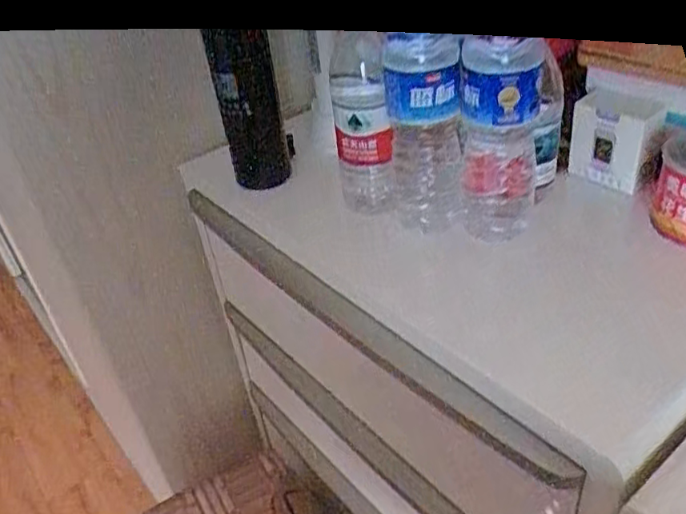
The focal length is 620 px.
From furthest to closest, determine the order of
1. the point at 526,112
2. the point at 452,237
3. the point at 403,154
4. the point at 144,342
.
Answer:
1. the point at 144,342
2. the point at 452,237
3. the point at 403,154
4. the point at 526,112

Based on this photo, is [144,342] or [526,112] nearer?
[526,112]

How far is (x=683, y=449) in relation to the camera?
1.272 ft

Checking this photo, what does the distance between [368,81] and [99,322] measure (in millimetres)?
722

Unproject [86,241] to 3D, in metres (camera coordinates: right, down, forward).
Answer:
(-0.354, -0.022, 0.855)

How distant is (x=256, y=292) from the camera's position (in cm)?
81.6

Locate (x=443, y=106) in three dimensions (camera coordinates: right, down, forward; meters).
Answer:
(0.077, -0.115, 0.475)

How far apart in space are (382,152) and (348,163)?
1.98 inches

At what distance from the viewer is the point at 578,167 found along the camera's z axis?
0.595m

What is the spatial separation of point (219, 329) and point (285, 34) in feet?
1.842

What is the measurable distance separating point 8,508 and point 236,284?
1274 mm

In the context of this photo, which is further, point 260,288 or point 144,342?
point 144,342

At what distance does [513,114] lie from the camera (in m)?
0.453

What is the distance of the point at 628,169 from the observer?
0.561 metres

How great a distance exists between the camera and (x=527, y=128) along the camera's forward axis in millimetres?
470

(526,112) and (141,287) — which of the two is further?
(141,287)

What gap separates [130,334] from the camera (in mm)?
1048

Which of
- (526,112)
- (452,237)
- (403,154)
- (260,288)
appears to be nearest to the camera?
(526,112)

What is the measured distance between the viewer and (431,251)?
1.992ft

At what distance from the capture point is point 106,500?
1582mm

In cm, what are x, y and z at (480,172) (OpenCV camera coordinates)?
(11.1, -6.9, 50.2)

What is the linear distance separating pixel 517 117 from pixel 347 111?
13.8 cm

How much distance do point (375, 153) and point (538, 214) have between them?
159mm
